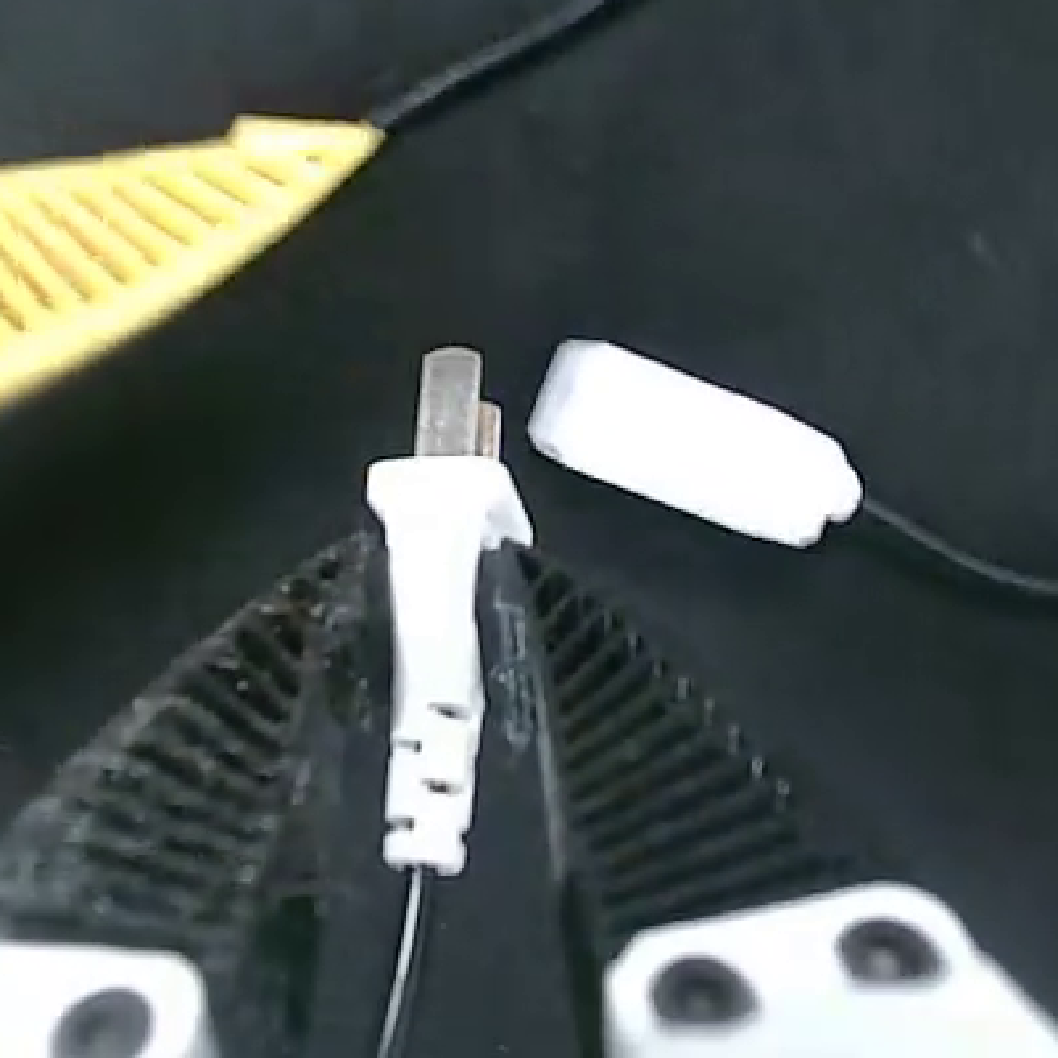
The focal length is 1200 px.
the socket real-world length (centimetres): 5.7
width (the socket) (centimetres): 2.1
sensor-to-socket distance (centimetres): 19.3
